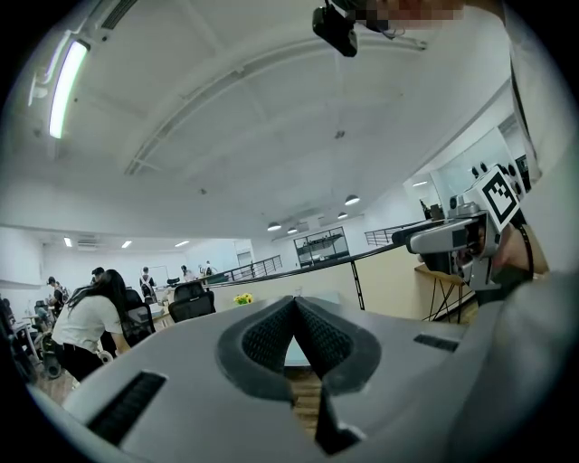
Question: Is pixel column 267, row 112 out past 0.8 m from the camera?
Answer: Yes

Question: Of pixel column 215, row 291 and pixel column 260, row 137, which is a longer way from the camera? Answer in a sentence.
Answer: Comparing pixel column 260, row 137 and pixel column 215, row 291, the more distant object is pixel column 260, row 137.

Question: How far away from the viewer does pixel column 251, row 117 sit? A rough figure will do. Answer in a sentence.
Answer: In camera coordinates, pixel column 251, row 117 has a depth of 1.9 m.

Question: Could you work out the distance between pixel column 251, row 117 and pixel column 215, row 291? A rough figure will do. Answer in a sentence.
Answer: The distance from pixel column 251, row 117 to pixel column 215, row 291 is 2.9 m.

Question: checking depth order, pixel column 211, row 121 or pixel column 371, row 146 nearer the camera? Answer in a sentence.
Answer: Between pixel column 371, row 146 and pixel column 211, row 121, the nearer to the camera turns out to be pixel column 211, row 121.

